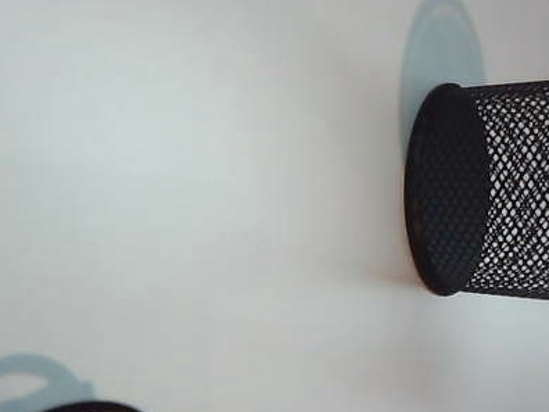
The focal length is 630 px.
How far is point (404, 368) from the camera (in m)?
0.226
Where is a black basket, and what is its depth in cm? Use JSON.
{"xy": [534, 178], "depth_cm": 22.7}
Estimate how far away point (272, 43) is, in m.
0.158
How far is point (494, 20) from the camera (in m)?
0.293
